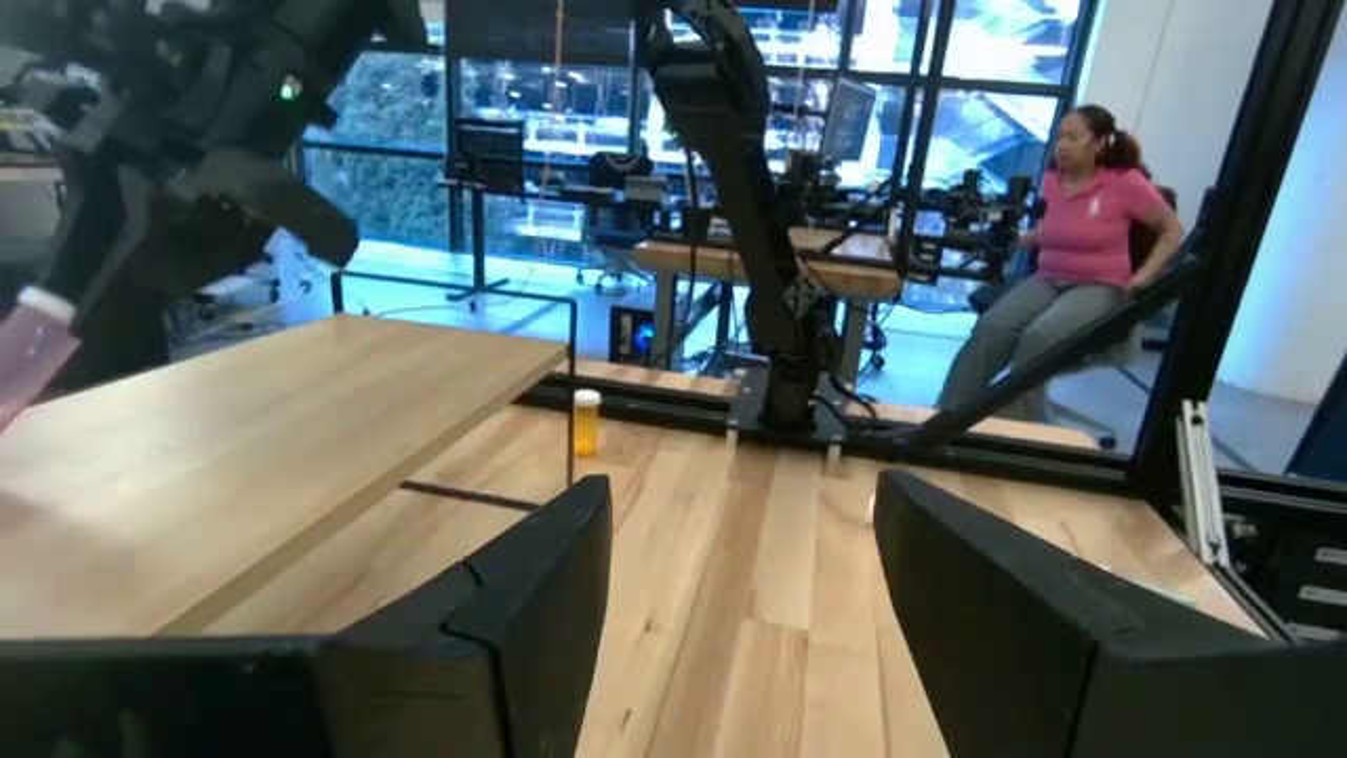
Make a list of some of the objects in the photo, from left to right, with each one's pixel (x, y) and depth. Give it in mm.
- wooden desk: [156, 502]; 265 mm
- black office chair: [617, 230]; 4189 mm
- wooden desk: [750, 615]; 459 mm
- black computer monitor: [853, 102]; 3447 mm

